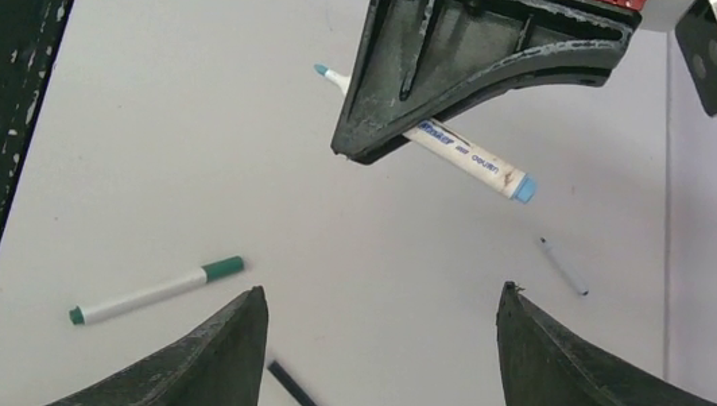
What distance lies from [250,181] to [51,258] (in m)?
0.152

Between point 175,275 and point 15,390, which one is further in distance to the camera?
point 175,275

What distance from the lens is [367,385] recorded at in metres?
0.486

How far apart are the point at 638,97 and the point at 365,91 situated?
63.9cm

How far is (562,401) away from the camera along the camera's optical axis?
0.091 metres

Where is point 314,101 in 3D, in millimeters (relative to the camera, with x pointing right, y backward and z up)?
(-37, -519, 88)

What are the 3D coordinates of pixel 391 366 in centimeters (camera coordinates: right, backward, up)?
(3.0, -50.1, -14.3)

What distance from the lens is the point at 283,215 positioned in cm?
48.2

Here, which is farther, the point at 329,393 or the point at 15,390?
the point at 329,393

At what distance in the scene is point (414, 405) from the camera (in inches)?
19.87

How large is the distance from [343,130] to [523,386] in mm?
158

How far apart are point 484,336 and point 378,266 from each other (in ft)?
0.446

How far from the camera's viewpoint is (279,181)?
1.596 ft

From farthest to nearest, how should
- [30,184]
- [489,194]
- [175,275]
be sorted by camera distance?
[489,194] → [175,275] → [30,184]

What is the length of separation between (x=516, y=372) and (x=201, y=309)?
350 millimetres

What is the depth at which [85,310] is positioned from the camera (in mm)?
392

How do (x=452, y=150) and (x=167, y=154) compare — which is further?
(x=167, y=154)

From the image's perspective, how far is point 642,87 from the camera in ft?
2.534

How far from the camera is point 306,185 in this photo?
498 mm

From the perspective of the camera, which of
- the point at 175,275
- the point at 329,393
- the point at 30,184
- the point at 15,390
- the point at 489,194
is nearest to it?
the point at 15,390

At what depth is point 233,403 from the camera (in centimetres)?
11.4

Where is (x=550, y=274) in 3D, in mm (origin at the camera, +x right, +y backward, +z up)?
(209, -618, -78)

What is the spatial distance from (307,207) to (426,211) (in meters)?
0.123
